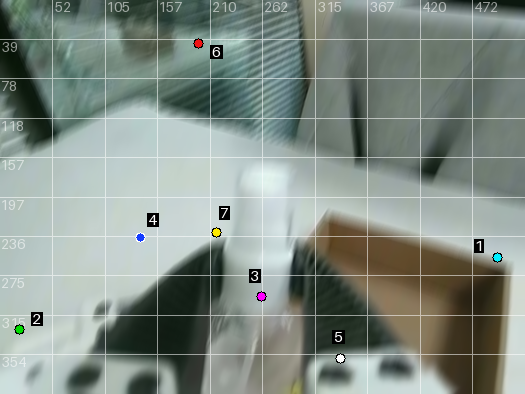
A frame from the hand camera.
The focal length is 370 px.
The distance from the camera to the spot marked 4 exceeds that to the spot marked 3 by 29.2 centimetres.
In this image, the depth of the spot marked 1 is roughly 35.9 centimetres.
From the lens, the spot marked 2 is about 33.6 centimetres away.
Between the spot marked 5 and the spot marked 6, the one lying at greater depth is the spot marked 6.
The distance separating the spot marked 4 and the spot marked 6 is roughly 57.3 centimetres.
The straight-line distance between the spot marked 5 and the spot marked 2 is 36.6 centimetres.
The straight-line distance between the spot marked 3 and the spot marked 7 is 29.6 centimetres.
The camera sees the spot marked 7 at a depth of 42.0 centimetres.
